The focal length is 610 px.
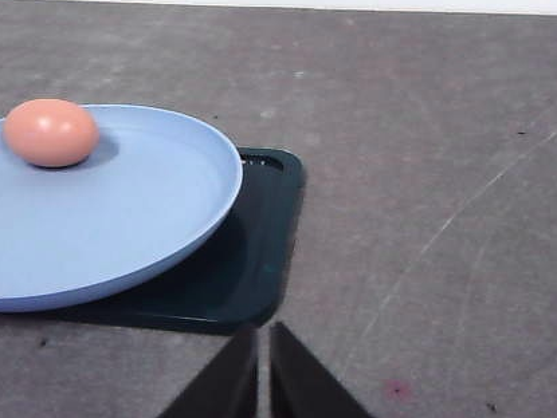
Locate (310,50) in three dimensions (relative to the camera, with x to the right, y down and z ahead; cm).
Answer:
(3.1, -15.4, 58.5)

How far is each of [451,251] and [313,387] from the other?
253 millimetres

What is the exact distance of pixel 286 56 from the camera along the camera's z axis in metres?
0.571

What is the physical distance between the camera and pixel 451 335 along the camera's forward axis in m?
0.281

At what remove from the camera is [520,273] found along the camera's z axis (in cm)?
31.7

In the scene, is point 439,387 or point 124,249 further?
point 124,249

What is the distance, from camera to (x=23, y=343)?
0.904 feet

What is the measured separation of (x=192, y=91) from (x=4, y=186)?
0.190 metres

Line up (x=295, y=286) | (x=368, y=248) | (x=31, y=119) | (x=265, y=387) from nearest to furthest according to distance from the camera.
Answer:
1. (x=265, y=387)
2. (x=295, y=286)
3. (x=368, y=248)
4. (x=31, y=119)

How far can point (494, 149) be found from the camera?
42.4cm

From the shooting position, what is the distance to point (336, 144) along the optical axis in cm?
43.2

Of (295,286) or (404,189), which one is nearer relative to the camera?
(295,286)

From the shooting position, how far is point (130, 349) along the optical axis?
0.898ft

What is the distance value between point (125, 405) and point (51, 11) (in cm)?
57.6

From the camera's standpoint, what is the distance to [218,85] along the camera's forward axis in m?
0.517

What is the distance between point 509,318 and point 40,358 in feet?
0.706

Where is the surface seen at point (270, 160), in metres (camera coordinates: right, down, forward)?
(-0.005, -0.032, 0.399)

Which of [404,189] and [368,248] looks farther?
[404,189]

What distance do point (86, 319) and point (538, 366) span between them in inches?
8.02

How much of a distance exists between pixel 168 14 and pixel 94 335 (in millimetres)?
491

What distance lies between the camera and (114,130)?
40.9 centimetres

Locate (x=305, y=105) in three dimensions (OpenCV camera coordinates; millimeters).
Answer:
(21, -83, 483)

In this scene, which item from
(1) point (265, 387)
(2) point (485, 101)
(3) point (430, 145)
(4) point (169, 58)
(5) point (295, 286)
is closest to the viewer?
(1) point (265, 387)
